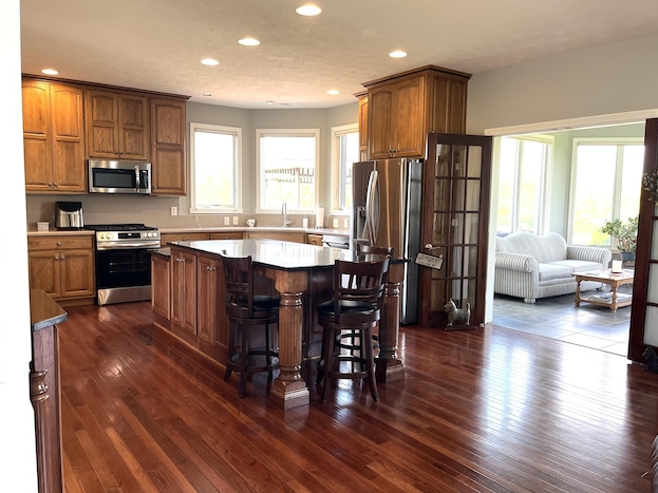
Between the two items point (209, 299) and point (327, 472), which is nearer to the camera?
point (327, 472)

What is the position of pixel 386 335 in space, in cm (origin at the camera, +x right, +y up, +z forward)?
(41, -64, 365)

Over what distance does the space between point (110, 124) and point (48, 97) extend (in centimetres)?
69

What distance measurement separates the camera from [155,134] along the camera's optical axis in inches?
254

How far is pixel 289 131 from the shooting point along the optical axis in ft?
25.0

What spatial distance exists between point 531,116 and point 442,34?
1.36 m

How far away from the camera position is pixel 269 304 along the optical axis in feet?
11.1

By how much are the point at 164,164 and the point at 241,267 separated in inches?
152

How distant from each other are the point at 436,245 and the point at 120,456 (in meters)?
3.57

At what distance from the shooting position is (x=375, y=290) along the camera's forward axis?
3.17 m

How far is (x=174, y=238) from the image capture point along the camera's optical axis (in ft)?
21.5

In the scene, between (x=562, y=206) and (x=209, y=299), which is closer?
(x=209, y=299)

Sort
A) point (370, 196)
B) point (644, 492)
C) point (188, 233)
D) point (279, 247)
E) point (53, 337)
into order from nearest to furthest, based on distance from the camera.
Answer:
point (53, 337) < point (644, 492) < point (279, 247) < point (370, 196) < point (188, 233)

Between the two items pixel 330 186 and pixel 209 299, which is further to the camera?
pixel 330 186

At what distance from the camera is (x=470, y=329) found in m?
5.18

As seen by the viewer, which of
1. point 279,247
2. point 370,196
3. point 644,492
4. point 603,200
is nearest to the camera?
point 644,492

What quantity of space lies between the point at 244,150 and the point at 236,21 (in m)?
3.90

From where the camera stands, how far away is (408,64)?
4895mm

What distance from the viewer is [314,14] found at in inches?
140

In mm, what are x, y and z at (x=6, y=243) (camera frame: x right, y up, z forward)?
(-804, 8, 1264)

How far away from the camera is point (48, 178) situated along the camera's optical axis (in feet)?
19.0

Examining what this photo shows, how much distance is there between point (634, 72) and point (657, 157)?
71 centimetres

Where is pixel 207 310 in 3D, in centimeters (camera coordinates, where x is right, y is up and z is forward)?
(-95, -51, 398)
